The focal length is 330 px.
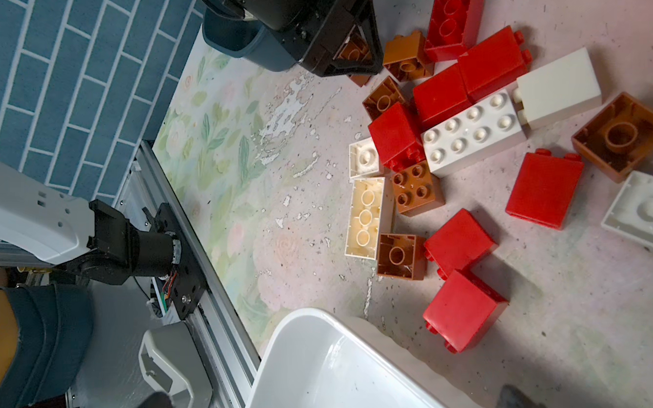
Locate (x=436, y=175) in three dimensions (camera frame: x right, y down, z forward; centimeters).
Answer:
(8.5, -2.0, 25.7)

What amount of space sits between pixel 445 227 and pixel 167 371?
360 mm

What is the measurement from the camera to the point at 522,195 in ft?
0.693

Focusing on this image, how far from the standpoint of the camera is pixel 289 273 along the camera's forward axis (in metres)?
0.352

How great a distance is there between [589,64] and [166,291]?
0.544 m

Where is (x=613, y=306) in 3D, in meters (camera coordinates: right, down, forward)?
(0.162, 0.054, 0.186)

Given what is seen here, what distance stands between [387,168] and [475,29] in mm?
121

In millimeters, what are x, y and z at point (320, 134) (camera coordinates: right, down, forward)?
(-6, -69, 359)

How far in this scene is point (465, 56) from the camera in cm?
25.3

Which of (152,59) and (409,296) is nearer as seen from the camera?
(409,296)

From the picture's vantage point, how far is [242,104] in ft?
1.537

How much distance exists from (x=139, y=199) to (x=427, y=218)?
23.11 inches

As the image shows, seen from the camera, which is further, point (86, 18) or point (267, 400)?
point (86, 18)

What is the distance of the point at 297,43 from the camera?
0.247m

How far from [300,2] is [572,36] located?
0.186m

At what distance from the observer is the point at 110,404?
57.6 cm

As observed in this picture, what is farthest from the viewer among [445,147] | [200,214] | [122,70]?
[122,70]

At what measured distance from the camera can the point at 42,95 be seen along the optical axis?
56.3 cm

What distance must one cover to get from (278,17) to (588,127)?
208 millimetres

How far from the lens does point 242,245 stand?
0.413 m

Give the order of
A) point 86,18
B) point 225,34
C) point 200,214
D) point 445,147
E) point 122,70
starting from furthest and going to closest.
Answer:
point 122,70
point 86,18
point 200,214
point 225,34
point 445,147

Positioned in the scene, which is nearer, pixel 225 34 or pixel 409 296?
pixel 409 296

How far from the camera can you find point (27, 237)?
340 millimetres
